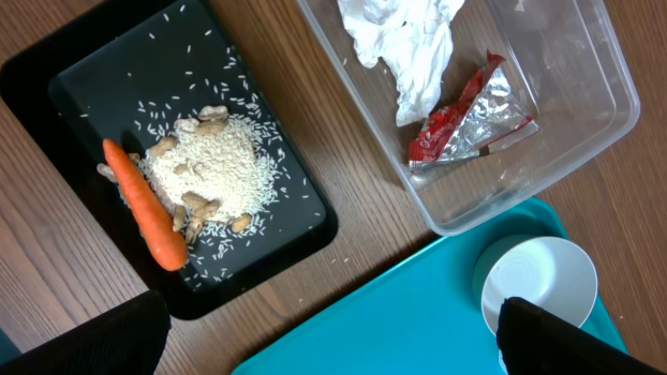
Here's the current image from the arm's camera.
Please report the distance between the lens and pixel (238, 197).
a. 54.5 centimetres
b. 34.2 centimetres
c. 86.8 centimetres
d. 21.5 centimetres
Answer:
b
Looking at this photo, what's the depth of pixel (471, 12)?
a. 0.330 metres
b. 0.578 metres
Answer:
a
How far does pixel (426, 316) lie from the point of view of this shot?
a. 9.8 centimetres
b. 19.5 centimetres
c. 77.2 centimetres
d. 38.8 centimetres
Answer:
d
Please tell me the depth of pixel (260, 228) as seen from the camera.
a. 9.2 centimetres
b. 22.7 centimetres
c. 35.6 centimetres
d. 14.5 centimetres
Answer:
c
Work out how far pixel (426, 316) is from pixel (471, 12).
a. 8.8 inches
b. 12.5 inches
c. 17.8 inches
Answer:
b
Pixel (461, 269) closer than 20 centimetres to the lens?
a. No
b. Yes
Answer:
a
